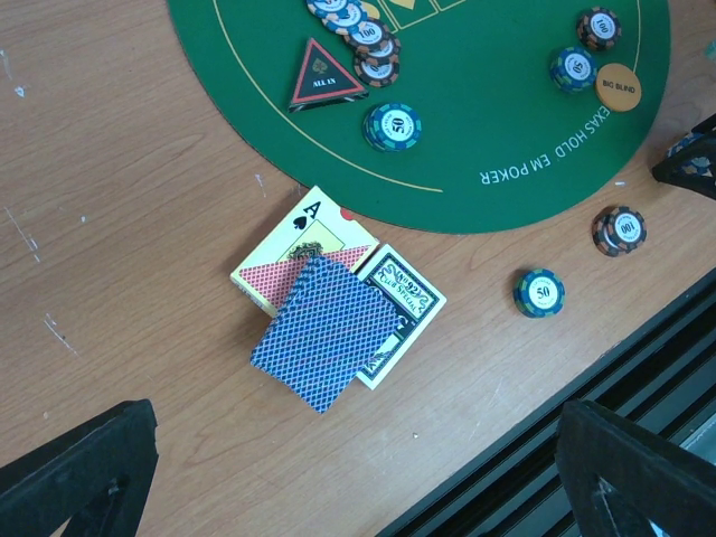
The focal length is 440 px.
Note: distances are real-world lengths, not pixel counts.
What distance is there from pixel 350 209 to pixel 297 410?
15.9 cm

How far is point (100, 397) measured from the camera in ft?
0.98

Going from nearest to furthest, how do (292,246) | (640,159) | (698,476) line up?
(698,476), (292,246), (640,159)

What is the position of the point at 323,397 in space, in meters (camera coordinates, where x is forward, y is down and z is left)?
(0.290, 0.084, 0.020)

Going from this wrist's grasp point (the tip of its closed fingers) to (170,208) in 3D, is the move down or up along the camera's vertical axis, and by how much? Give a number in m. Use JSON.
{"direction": "up", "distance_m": 0.081}

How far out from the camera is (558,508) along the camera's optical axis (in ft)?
1.14

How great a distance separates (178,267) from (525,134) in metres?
0.32

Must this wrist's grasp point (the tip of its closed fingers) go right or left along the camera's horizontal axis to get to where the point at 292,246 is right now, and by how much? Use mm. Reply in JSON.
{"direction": "left", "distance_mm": 45}

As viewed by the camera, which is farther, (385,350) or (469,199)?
(469,199)

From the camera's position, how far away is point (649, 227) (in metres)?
0.40

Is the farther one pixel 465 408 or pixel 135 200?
pixel 465 408

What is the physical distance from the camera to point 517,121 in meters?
0.39

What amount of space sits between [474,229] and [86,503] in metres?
0.34

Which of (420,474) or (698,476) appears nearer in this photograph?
(698,476)

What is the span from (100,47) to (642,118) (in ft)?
1.58

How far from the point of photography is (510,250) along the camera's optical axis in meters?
0.37

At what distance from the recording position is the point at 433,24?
1.281 feet

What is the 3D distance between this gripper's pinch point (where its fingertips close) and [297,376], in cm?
20.1

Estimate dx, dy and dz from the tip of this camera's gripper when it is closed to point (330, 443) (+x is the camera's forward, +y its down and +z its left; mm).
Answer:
(226, 93, 18)

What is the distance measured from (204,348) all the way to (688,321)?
16.91 inches

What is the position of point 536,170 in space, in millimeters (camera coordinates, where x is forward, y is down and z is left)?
(387, -89, -162)

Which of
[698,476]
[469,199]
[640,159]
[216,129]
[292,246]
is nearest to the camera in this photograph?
[698,476]

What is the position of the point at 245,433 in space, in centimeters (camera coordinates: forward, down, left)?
(31.2, 11.6, 7.7)

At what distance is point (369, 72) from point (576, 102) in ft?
0.65

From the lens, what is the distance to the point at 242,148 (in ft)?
1.13

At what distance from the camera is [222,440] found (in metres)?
0.31

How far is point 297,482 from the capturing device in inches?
12.31
